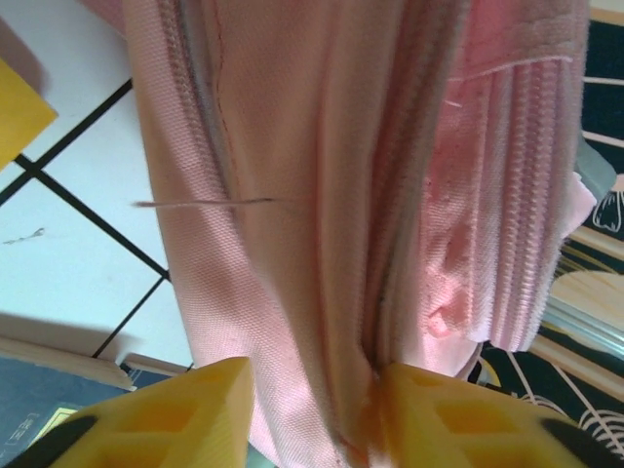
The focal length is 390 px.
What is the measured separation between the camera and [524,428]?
0.061 metres

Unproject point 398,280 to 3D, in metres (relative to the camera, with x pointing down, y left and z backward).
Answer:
(0.010, -0.019, -0.085)

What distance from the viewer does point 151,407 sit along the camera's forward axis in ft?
0.233

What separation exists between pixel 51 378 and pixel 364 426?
168 mm

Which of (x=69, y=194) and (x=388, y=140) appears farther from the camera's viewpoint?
(x=69, y=194)

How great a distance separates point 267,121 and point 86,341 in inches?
6.96

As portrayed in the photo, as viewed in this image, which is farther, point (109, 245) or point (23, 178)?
point (109, 245)

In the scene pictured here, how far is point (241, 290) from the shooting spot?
0.307ft

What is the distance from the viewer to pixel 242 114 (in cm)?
8.5

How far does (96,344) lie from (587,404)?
874mm

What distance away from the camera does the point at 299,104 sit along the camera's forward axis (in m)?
0.080

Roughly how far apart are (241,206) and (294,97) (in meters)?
0.026

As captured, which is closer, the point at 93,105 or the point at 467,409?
the point at 467,409

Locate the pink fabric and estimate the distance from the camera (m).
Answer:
(292, 196), 0.083 m

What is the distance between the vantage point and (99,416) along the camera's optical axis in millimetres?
64

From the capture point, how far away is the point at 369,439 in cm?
8.6

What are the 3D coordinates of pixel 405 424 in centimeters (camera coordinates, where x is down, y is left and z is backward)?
(3.6, -1.8, -7.3)

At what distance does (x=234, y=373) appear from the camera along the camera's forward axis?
0.080 m
